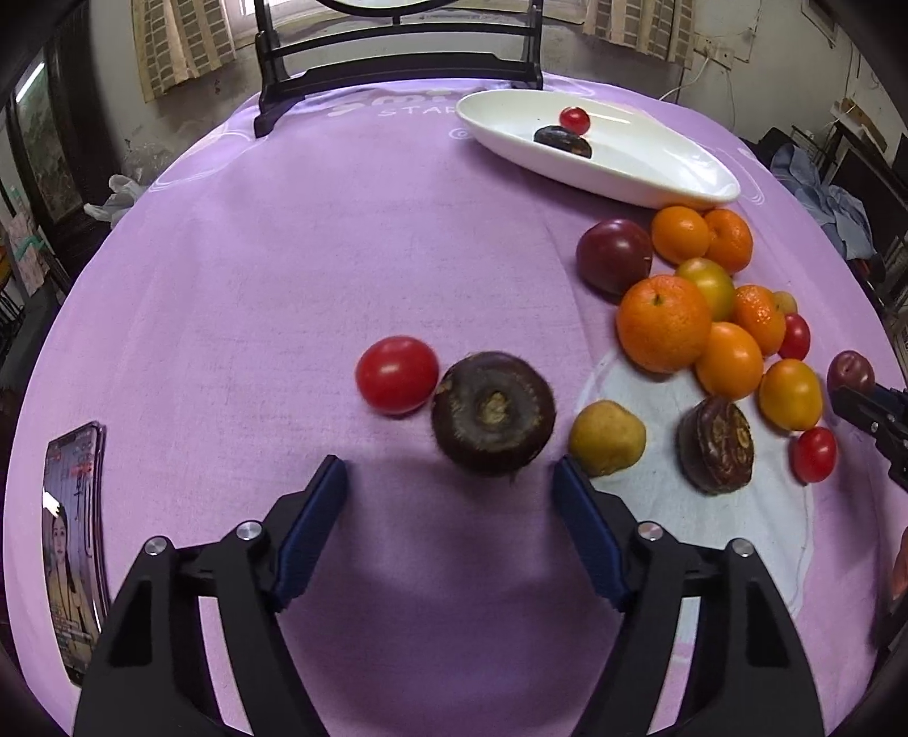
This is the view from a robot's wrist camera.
Input: The dark brown fruit @ 493,407: how wide?
Output: approx. 41 mm
Input: What's the range from the camera to the small red tomato @ 398,369?
Output: approx. 115 mm
Input: Please work out how wide the small red tomato @ 398,369 is.
Output: approx. 29 mm
Input: Need the farther of the white plate and the yellow fruit @ 606,441 from the camera.
Output: the white plate
